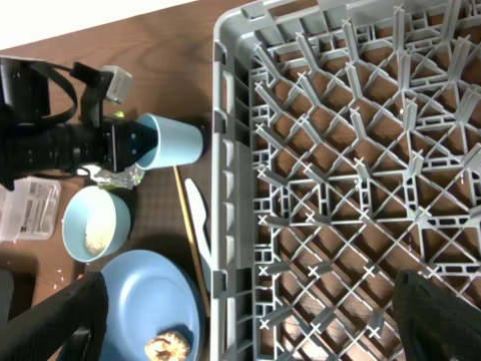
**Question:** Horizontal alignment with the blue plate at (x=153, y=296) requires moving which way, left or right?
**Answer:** Left

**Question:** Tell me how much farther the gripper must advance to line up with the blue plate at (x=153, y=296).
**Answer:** ~30.0 cm

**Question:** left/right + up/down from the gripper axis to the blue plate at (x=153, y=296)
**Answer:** 15.1 cm to the left, then 29.5 cm down

